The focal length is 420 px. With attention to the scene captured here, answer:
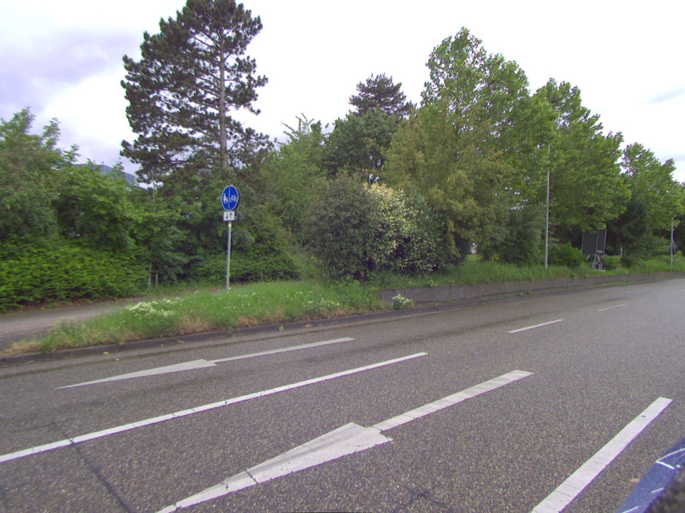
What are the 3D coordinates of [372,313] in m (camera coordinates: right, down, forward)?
(0.77, 1.45, 11.17)

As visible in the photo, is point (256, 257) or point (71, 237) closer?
point (71, 237)

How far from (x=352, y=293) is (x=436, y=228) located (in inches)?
186

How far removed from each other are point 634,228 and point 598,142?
46.4ft

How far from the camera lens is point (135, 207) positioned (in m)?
15.4

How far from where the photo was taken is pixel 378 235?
44.0ft

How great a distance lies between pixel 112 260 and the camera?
13.0 m

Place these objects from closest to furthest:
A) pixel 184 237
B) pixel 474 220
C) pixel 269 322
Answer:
1. pixel 269 322
2. pixel 474 220
3. pixel 184 237

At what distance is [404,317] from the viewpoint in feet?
37.6

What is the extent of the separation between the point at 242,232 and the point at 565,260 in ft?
55.2

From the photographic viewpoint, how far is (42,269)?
35.9ft

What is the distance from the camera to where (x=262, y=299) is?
9627mm

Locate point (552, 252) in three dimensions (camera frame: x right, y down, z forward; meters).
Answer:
(11.22, -0.23, 23.10)

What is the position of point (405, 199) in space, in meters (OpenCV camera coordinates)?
(2.09, -1.84, 14.20)

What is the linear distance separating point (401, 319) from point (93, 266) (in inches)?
359

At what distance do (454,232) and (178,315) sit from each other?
10122mm

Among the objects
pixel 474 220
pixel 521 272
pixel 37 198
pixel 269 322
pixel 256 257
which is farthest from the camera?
pixel 256 257

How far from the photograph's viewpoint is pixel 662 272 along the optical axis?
3636 centimetres

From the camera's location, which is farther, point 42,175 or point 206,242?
point 206,242

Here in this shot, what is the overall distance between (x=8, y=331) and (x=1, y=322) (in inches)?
54.1

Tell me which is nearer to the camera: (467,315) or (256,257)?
(467,315)

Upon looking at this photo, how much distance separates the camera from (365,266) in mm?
13180

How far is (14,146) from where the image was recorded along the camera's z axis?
12.0 m
